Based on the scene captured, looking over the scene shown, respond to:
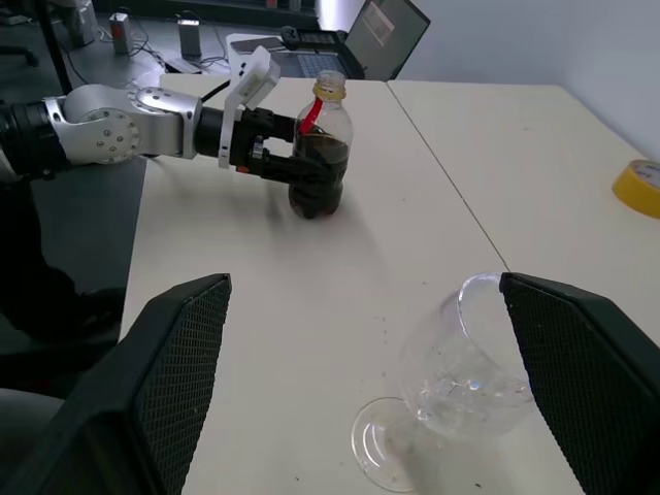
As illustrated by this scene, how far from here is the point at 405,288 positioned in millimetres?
399

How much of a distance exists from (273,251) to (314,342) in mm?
109

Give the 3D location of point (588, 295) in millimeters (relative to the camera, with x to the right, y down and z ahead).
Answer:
(52, 9, 79)

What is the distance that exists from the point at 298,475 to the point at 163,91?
0.36 meters

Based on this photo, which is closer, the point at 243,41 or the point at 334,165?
the point at 334,165

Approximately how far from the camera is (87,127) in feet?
1.14

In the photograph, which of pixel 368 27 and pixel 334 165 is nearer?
pixel 334 165

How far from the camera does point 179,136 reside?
389 millimetres

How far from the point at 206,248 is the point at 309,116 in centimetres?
16.3

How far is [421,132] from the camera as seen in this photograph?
2.017ft

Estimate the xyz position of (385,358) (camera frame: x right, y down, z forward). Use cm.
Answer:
(5.1, 9.4, 34.3)

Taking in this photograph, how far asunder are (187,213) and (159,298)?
36.6cm

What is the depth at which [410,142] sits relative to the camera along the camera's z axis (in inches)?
23.27

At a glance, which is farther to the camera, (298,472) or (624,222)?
(624,222)

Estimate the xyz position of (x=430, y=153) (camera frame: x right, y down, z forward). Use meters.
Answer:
(0.151, -0.136, 0.577)

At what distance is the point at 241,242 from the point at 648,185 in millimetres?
527

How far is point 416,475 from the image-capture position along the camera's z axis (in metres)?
0.28

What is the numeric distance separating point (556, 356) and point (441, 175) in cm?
48.9

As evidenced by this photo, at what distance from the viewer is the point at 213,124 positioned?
15.34 inches

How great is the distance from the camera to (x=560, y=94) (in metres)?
0.79

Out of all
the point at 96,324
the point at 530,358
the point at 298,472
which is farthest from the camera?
the point at 96,324

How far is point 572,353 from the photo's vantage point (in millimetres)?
75

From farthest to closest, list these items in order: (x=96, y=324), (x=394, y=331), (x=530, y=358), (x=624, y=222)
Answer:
(x=96, y=324), (x=624, y=222), (x=394, y=331), (x=530, y=358)
